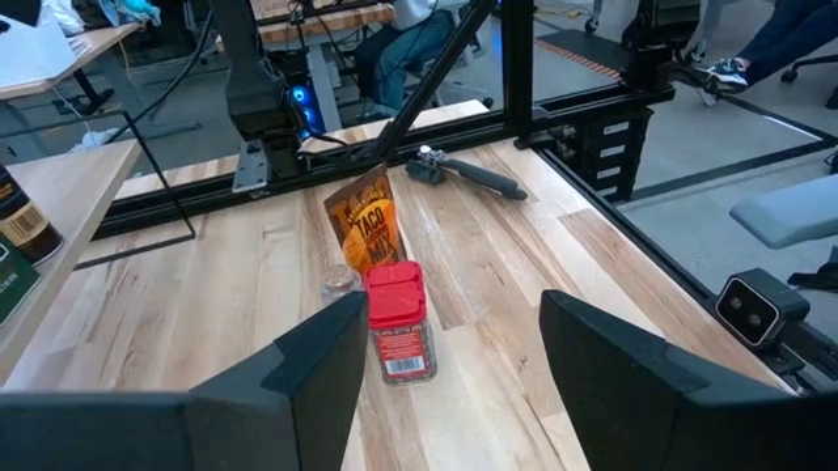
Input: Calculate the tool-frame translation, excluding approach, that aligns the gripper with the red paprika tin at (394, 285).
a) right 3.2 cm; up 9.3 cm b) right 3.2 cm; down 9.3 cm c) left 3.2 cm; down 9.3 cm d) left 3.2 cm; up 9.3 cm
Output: c
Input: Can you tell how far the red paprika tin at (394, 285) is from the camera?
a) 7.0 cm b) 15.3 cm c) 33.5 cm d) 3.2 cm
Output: c
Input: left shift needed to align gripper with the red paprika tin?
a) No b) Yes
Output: b
